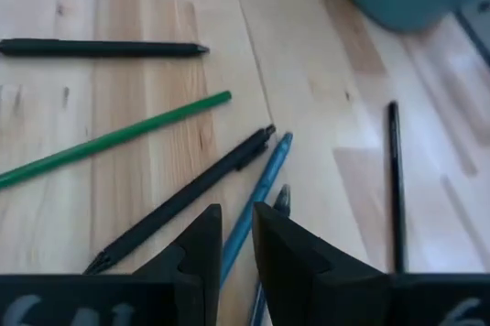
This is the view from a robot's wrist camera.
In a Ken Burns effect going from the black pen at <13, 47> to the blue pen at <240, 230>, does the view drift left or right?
right

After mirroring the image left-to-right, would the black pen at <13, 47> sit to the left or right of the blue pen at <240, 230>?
right

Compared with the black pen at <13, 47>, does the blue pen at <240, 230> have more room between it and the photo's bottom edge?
no

